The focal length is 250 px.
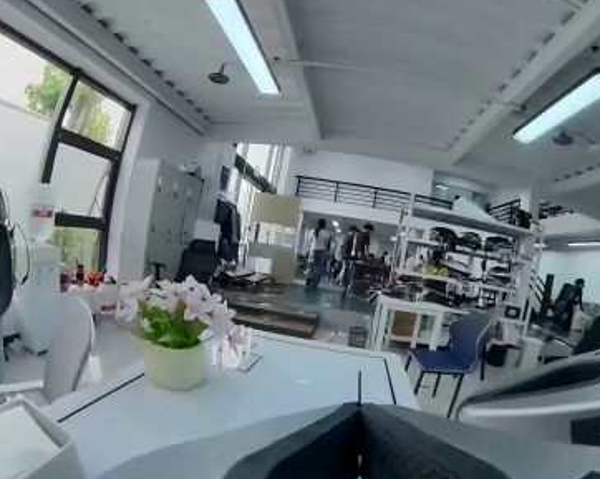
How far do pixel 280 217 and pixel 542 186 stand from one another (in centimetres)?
476.2

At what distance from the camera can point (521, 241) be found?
2866mm

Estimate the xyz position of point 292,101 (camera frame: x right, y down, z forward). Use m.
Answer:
(-0.147, -1.795, 3.193)

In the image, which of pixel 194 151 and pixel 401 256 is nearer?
pixel 401 256

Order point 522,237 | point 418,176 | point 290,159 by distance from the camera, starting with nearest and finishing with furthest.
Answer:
point 522,237 → point 418,176 → point 290,159

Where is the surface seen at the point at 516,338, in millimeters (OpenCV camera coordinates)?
(3132, 1395, 2601)

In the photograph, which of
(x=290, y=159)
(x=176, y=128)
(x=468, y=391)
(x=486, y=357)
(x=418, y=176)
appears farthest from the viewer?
(x=290, y=159)

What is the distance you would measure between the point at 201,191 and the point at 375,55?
286.4 cm

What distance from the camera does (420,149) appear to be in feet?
11.30

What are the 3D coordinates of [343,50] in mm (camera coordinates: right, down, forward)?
(319, -1756, 2072)

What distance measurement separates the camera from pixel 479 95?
188.2 cm

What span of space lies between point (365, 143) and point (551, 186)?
3176 mm

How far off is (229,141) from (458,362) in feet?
14.36

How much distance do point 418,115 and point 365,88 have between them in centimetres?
74.1

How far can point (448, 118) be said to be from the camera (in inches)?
101.52

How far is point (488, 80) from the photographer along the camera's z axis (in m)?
1.77

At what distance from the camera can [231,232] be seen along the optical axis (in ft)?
15.37

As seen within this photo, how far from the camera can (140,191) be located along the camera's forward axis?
2876mm

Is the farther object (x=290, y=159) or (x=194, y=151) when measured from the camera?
(x=290, y=159)

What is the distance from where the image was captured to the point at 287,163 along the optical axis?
5.48 m

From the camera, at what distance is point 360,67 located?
1.98 m

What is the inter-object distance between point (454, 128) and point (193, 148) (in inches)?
152.55

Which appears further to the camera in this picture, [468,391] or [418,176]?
[418,176]
